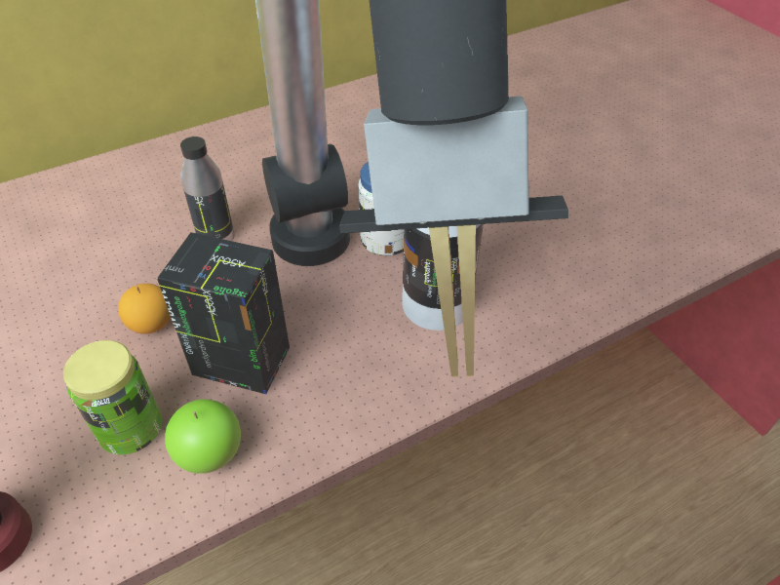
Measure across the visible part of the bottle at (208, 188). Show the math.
Actual size ≈ 4.8 cm
Opposite edges: (185, 195), (223, 185)
Size in the image = √((223 − 185)² + (195 − 185)²) = 39 px
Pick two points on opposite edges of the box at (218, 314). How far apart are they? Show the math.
Actual size ≈ 11.4 cm
Opposite edges: (173, 322), (282, 304)
Size in the image = √((282 − 173)² + (322 − 304)²) = 110 px
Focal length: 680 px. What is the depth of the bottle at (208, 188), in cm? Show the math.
Depth = focal length × actual size ÷ size in the image = 680 × 4.8 ÷ 39 = 83.7 cm
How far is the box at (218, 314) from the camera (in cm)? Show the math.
Depth = focal length × actual size ÷ size in the image = 680 × 11.4 ÷ 110 = 70.5 cm
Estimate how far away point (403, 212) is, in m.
0.39
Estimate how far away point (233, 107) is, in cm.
117.6
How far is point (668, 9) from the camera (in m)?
1.41
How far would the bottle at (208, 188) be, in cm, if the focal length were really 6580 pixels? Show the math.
Depth = focal length × actual size ÷ size in the image = 6580 × 4.8 ÷ 39 = 809.8 cm
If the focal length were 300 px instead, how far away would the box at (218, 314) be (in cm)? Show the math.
Depth = focal length × actual size ÷ size in the image = 300 × 11.4 ÷ 110 = 31.1 cm
